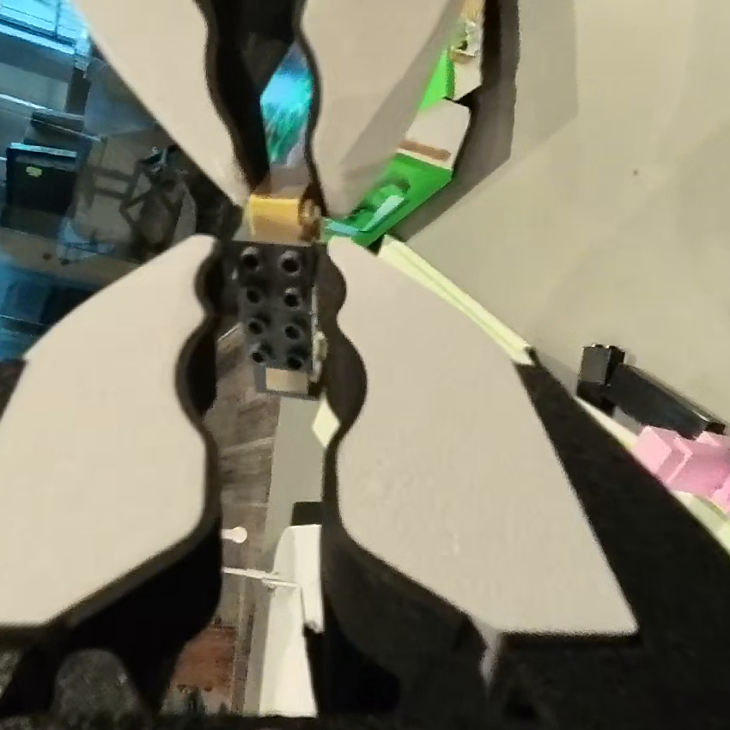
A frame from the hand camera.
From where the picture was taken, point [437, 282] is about 46.5 centimeters away.
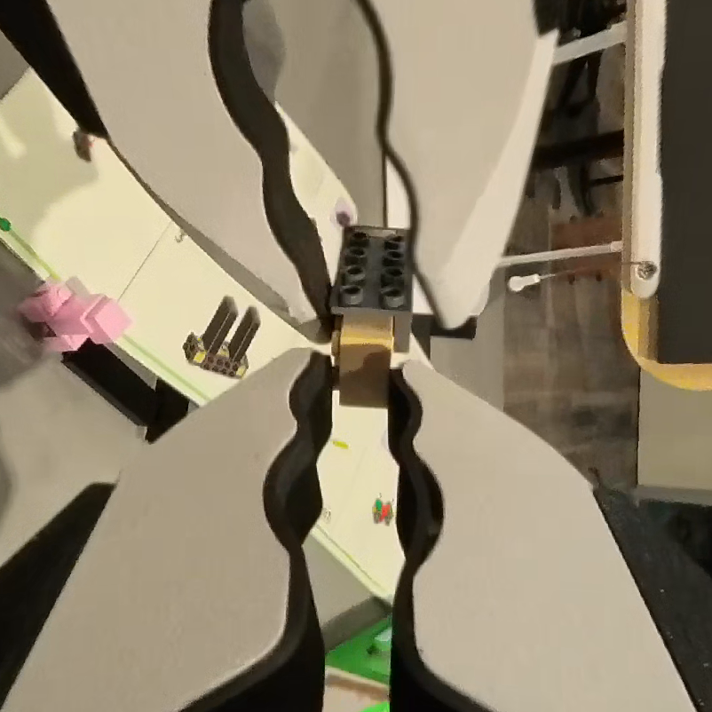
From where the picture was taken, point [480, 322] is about 64.9 centimeters away.
